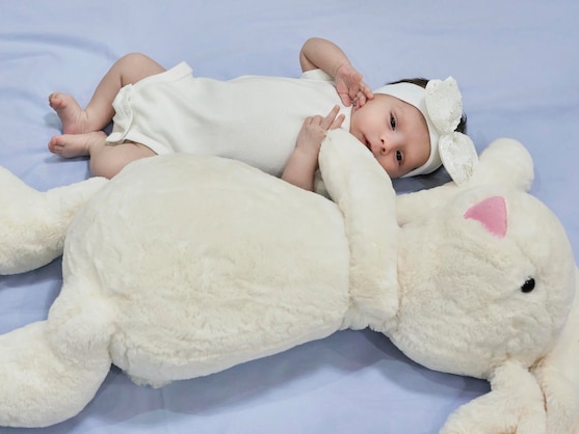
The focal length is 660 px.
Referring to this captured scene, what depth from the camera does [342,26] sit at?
157 cm

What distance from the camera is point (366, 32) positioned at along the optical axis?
1564 mm

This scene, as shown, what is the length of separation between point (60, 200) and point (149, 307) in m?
0.29

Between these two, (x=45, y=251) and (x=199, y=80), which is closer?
(x=45, y=251)

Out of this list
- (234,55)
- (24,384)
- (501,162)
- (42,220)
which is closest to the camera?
(24,384)

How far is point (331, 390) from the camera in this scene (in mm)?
1016

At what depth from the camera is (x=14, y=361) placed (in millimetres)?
855

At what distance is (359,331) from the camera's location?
108cm

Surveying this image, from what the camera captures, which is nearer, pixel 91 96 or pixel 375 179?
pixel 375 179

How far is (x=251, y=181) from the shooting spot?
96 centimetres

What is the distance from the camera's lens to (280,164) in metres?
1.23

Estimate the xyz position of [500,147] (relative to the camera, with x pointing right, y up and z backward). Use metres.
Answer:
(0.39, 0.13, -1.23)

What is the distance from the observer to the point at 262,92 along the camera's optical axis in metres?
1.24

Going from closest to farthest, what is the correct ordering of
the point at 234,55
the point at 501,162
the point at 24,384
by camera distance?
the point at 24,384 → the point at 501,162 → the point at 234,55

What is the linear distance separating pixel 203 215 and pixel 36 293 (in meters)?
0.36

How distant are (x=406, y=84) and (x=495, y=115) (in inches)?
10.1

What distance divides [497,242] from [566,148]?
25.5 inches

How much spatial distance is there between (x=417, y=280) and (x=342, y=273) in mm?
109

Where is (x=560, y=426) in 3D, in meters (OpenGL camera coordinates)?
(0.37, -0.29, -0.91)

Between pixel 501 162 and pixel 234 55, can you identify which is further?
pixel 234 55

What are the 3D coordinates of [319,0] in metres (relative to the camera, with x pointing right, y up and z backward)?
(0.07, 0.53, -1.61)

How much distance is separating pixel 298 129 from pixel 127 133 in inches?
12.5

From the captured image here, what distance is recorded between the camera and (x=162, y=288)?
0.85m
